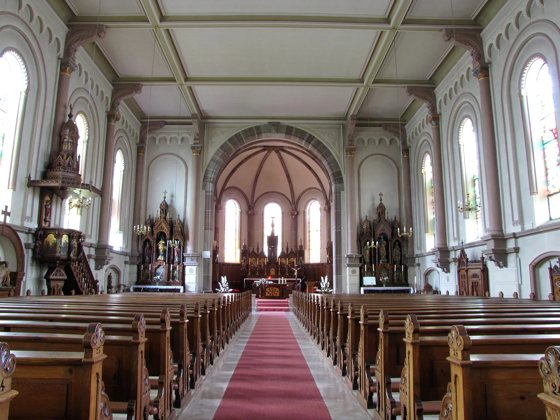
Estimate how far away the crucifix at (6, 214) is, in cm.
933.6
